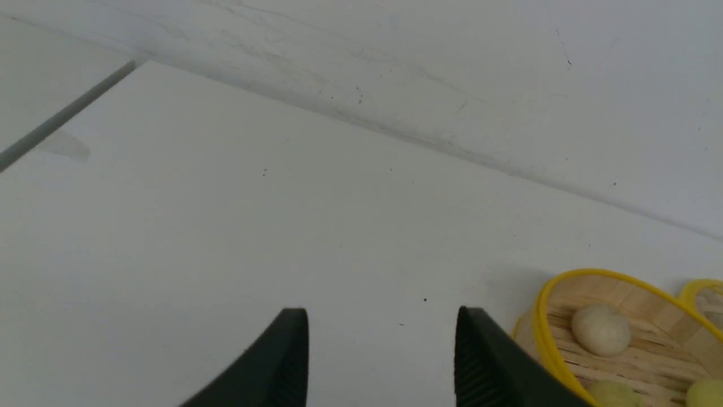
distance from camera to the surface at (351, 139)? [centimeters] Just the number.

70.2

Can you tell how far the surface at (126, 386) is from the camera? [centimeters] Just the number.

34.8

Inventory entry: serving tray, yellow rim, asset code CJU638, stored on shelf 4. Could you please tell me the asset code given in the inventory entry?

The asset code is CJU638.

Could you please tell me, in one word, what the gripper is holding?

Nothing

Estimate depth: the spot @ (541, 317). [centimeters] Just the number.

43.4

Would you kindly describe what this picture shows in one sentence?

An open black gripper is above a plain white surface, with a yellow-rimmed wooden tray holding some roundish pale and yellow-green items at the lower right.

how far is the spot @ (541, 317) from the surface at (126, 386) in real life
[centimeters] Just the number.

32.5

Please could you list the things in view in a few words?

Black gripper fingers, white surface, yellow-rimmed wooden tray, roundish items

